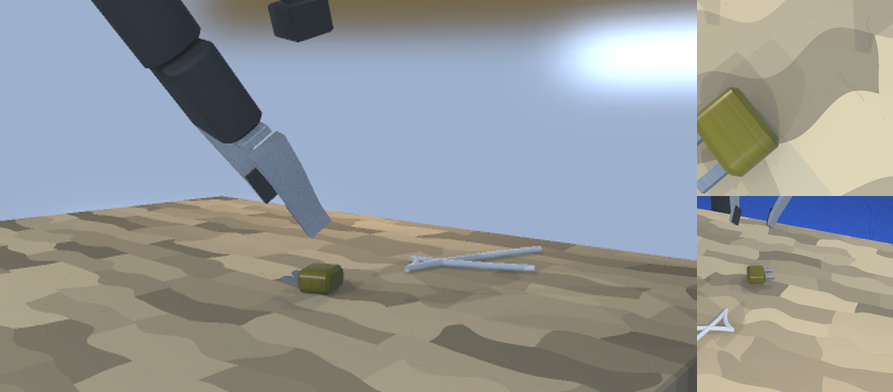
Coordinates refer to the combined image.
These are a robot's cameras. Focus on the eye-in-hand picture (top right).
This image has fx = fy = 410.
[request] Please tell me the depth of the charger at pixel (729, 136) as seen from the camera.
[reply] 194 mm from the camera.
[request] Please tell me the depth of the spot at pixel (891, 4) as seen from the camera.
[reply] 222 mm from the camera.
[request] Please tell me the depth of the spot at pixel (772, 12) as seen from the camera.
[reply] 235 mm from the camera.
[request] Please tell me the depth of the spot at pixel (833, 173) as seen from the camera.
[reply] 201 mm from the camera.
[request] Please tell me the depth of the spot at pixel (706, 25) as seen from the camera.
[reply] 240 mm from the camera.
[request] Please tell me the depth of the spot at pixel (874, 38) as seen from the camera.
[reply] 218 mm from the camera.
